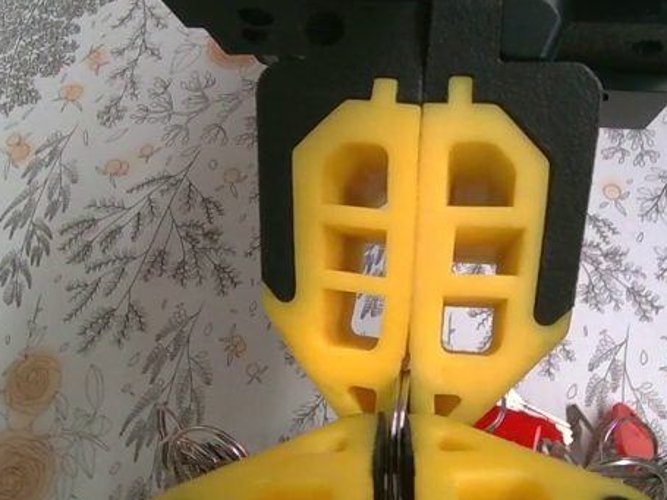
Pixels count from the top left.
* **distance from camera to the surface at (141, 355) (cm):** 28.0
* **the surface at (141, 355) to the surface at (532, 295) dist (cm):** 23.1
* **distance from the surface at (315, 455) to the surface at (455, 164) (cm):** 4.8
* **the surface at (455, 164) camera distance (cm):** 9.0
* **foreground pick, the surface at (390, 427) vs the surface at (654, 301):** surface at (390, 427)
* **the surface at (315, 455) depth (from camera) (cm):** 7.7
